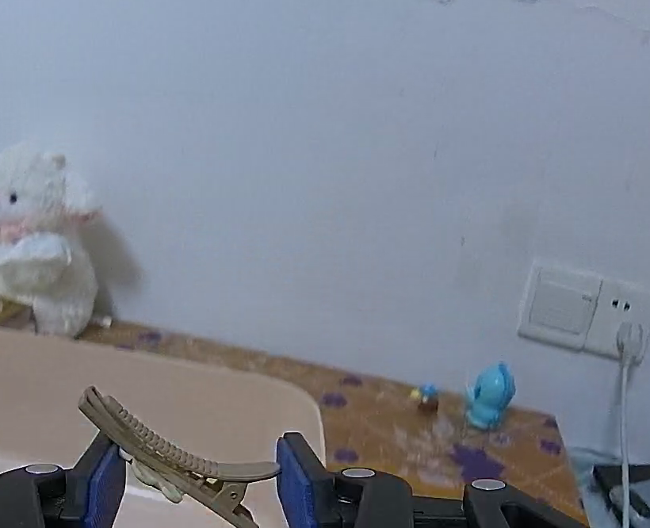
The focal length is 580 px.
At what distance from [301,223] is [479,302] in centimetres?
22.6

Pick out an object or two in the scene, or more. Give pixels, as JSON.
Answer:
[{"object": "tan hair clip", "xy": [175, 453]}]

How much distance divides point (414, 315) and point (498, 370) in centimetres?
12.2

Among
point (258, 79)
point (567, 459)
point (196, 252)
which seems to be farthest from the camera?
point (196, 252)

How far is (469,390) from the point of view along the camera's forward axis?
0.646m

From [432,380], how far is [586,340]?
0.198m

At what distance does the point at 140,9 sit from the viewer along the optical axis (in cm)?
64.3

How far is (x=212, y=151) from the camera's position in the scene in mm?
676

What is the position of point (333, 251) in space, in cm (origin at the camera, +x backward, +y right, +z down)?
(-68.6, 1.0, -1.4)

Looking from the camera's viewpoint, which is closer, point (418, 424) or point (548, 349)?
point (418, 424)

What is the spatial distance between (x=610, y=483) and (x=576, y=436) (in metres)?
0.092

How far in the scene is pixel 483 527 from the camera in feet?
0.262

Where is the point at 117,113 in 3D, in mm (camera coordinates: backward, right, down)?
(-678, -246, -188)

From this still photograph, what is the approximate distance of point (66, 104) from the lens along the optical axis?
2.235 feet

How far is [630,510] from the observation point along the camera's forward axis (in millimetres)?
560

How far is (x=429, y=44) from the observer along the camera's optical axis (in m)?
0.616

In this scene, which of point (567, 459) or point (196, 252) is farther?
point (196, 252)

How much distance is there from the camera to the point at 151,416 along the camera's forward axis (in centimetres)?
40.6
